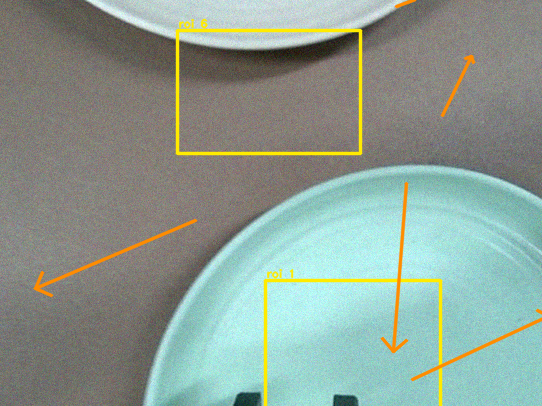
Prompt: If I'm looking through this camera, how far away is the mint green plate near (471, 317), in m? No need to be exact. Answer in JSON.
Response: {"estimate_m": 0.21}

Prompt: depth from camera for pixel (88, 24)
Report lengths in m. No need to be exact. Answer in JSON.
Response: {"estimate_m": 0.21}

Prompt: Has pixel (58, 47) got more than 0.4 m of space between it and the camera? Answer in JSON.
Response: {"estimate": false}

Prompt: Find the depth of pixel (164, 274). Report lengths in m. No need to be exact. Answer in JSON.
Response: {"estimate_m": 0.21}

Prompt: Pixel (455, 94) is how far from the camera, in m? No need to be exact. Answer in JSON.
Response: {"estimate_m": 0.21}

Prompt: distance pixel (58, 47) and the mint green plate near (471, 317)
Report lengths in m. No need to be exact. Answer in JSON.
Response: {"estimate_m": 0.19}

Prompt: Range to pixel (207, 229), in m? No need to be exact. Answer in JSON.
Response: {"estimate_m": 0.21}

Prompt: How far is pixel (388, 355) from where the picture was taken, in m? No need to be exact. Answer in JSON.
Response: {"estimate_m": 0.21}

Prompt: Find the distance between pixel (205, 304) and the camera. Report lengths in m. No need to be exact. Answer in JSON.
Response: {"estimate_m": 0.19}

